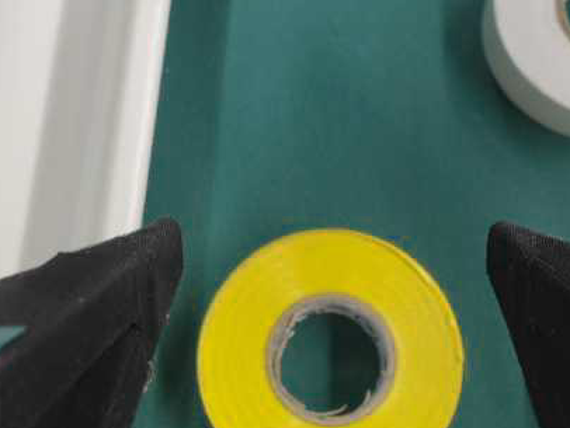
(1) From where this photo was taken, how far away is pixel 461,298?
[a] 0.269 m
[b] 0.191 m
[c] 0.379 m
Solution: [a]
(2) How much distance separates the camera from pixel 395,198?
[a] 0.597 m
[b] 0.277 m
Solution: [b]
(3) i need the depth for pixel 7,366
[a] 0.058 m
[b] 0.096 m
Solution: [b]
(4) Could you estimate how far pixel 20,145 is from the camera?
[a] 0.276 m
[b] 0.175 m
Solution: [a]
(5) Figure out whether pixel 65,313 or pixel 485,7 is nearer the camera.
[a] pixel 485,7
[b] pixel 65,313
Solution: [b]
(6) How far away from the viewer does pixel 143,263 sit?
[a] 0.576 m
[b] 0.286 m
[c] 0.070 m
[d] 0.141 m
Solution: [d]
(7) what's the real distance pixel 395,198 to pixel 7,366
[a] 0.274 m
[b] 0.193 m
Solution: [b]
